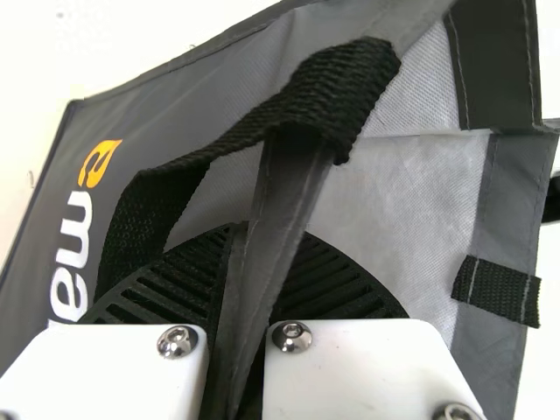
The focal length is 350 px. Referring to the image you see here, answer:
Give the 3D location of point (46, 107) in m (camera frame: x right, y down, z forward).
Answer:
(-0.305, -0.134, 0.444)

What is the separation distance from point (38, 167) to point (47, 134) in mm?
47

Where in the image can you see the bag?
(202, 97)

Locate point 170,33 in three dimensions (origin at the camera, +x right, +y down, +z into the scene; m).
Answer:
(-0.183, -0.292, 0.566)

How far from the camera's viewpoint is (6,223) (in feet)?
1.297

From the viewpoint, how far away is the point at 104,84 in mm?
492

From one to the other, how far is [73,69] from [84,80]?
18 millimetres

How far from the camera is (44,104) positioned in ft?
1.451

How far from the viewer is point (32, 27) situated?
17.98 inches

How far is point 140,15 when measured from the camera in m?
0.548

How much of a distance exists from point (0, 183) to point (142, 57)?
0.886 ft

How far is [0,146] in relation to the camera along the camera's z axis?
409 millimetres

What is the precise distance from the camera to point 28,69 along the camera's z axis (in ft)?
1.449

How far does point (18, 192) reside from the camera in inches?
16.09
